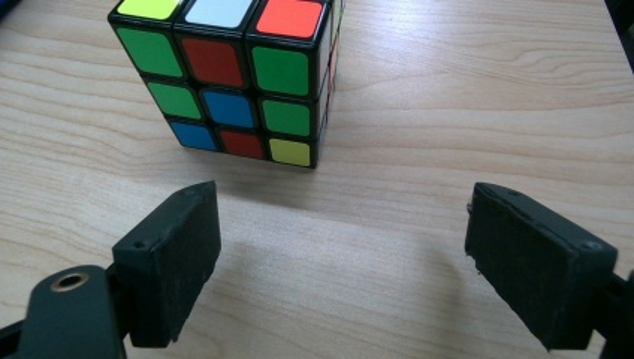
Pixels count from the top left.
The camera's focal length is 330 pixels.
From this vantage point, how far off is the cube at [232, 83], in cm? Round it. Depth: 9 cm.
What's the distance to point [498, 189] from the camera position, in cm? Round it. 8 cm from the camera.
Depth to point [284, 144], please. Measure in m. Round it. It's roughly 0.12 m from the lens.
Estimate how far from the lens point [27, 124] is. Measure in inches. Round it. 5 in.
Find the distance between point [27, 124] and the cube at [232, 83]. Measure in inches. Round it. Best guess: 4 in.
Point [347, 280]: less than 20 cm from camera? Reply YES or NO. YES
